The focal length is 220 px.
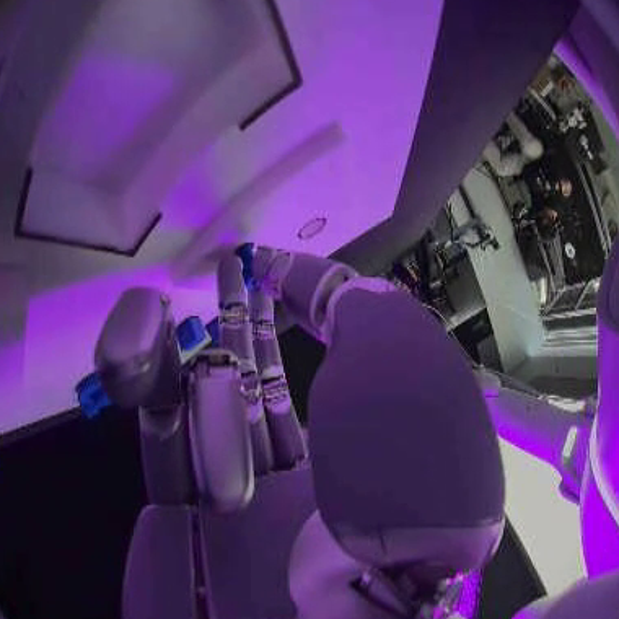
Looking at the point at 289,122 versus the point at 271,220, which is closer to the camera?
the point at 289,122

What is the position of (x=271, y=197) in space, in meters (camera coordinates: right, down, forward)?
(-0.019, -0.045, 0.103)

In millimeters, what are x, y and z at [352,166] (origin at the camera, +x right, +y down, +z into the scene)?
(25, -69, 121)

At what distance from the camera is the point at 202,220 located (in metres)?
0.090

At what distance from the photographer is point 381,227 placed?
265mm

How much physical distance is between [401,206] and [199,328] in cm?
23.0

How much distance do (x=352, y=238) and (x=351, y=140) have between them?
0.472 ft

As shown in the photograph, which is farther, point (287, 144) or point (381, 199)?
point (381, 199)

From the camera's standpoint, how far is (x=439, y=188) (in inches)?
9.19

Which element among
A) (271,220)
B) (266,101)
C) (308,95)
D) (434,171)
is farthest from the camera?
(434,171)

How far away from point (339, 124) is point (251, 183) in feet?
0.147

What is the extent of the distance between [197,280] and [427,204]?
0.296 meters

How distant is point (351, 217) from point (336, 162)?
3.03 inches

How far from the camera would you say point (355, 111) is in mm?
84

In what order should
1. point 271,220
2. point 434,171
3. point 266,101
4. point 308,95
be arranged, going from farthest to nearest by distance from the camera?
1. point 434,171
2. point 271,220
3. point 308,95
4. point 266,101

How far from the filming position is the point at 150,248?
85 mm

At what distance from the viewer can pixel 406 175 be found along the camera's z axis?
167 millimetres

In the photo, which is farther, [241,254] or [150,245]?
[241,254]

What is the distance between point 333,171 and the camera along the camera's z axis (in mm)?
116

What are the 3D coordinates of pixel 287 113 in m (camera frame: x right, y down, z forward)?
(-0.008, -0.058, 0.070)

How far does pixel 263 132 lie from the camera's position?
0.233ft

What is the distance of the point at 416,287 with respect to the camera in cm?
58.8

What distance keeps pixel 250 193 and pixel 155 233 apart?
0.145 ft
